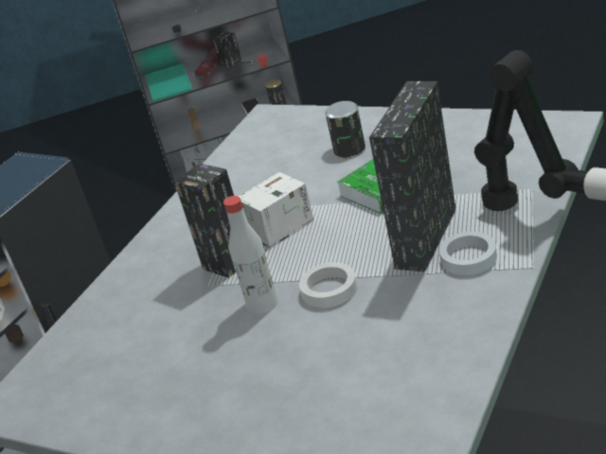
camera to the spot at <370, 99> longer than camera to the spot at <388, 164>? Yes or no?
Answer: Yes
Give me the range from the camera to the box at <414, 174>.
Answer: Approximately 1.69 meters
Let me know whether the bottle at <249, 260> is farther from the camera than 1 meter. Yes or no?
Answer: Yes
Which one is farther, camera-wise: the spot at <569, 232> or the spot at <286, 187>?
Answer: The spot at <569, 232>
